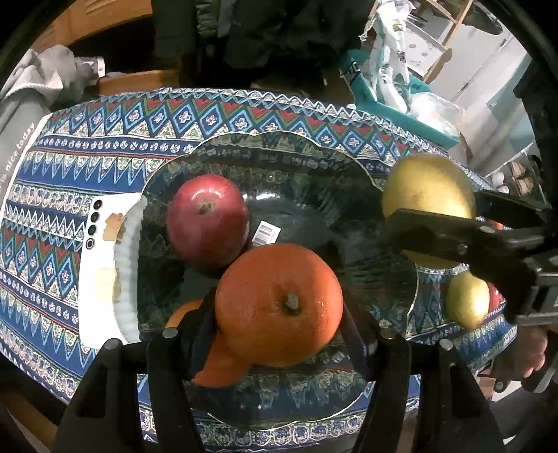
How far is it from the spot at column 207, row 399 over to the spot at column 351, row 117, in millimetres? 369 mm
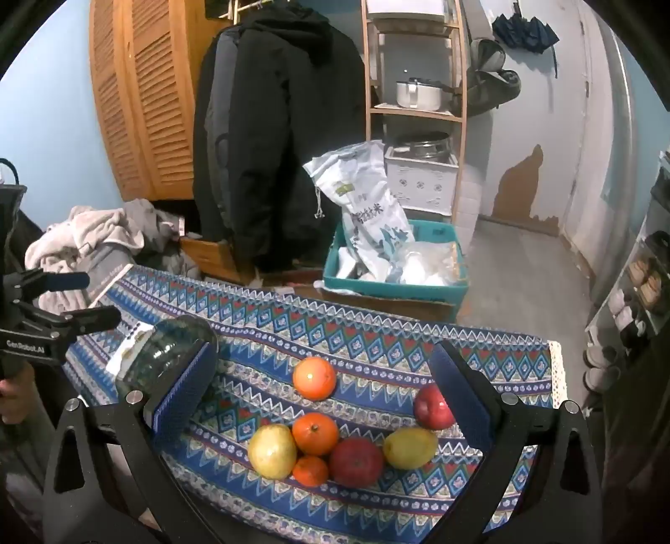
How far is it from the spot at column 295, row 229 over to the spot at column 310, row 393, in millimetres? 528 mm
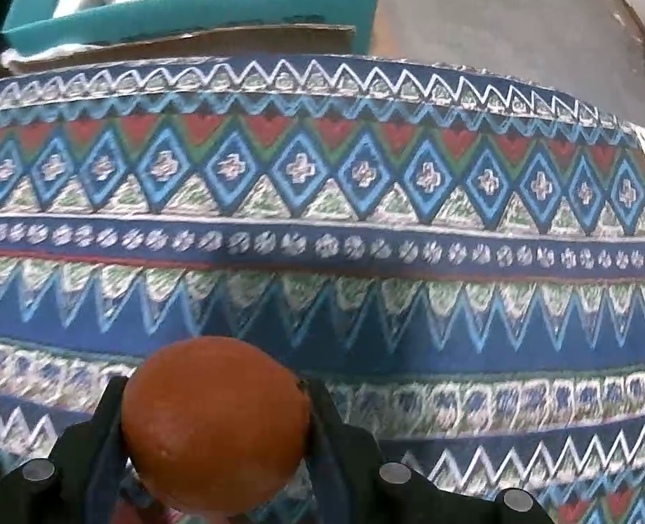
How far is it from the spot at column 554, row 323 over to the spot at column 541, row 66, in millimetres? 880 mm
